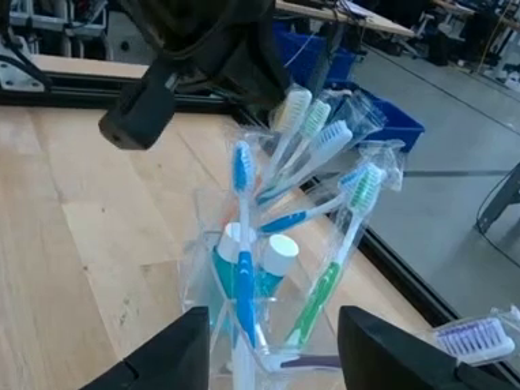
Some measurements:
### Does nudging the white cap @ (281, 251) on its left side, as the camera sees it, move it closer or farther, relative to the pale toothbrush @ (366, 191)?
Closer.

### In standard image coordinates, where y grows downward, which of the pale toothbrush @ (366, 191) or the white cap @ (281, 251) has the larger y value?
The white cap.

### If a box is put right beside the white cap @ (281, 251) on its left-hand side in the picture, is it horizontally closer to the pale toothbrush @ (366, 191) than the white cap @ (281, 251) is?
No.

